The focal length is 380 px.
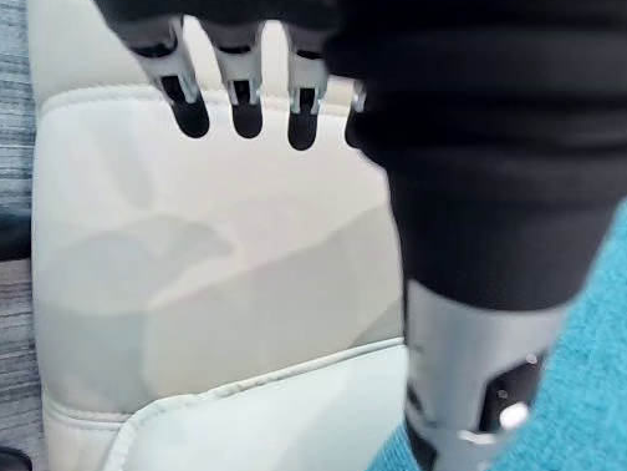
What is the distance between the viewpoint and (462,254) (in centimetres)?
5.6

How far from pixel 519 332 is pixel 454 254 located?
0.015 metres

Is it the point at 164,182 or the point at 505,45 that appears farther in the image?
the point at 164,182

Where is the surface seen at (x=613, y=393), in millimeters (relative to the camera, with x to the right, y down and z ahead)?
(112, 59, 147)

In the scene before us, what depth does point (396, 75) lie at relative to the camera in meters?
0.052

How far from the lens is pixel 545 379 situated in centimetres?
15.6

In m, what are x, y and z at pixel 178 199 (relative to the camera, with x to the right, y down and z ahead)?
(-0.066, -0.017, 0.178)

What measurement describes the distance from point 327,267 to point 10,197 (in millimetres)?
482

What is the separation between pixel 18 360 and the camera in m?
0.473

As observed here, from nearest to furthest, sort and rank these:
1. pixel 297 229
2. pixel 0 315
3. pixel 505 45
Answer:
pixel 505 45
pixel 297 229
pixel 0 315

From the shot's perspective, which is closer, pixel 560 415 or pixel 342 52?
pixel 342 52

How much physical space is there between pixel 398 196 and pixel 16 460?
631 millimetres

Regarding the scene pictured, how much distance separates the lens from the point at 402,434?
0.543 feet

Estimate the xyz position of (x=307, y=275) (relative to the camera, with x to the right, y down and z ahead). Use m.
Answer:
(-0.004, 0.023, 0.214)

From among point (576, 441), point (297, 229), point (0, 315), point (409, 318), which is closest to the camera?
point (409, 318)

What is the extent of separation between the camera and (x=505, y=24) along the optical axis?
4.4 cm

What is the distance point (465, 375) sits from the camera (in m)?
0.064

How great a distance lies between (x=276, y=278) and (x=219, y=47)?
4.71 inches

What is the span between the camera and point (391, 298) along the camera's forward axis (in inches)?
9.66

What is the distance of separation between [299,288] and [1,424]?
502mm

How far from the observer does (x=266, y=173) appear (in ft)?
0.661
